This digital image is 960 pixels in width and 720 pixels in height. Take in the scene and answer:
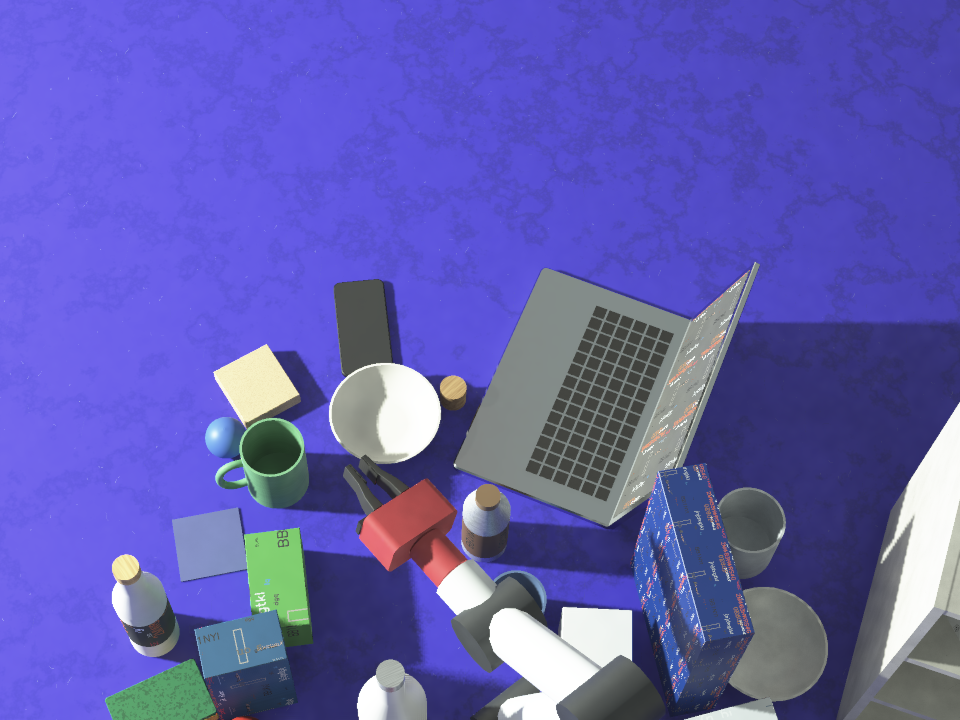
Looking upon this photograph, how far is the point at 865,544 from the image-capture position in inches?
85.47

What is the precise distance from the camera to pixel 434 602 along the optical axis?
2119mm

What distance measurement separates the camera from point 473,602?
1.777 m

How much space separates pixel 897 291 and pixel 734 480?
375 mm

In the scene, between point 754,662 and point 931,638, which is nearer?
point 931,638

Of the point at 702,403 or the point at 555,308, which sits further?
the point at 555,308

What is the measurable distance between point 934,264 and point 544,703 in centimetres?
97.8

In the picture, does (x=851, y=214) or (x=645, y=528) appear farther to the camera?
(x=851, y=214)

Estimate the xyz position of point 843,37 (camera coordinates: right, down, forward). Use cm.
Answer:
(54.2, -48.0, 254.1)

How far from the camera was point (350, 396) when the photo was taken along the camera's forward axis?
7.308 ft

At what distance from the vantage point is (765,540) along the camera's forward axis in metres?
2.165

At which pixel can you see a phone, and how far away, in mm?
[362,324], 2287 mm

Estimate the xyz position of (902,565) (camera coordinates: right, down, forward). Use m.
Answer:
(0.480, 0.233, 1.938)

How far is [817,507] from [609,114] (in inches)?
25.87

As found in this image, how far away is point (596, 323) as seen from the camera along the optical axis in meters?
2.292

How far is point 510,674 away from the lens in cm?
208.0

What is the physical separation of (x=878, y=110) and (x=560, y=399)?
675mm

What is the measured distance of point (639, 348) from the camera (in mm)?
2278
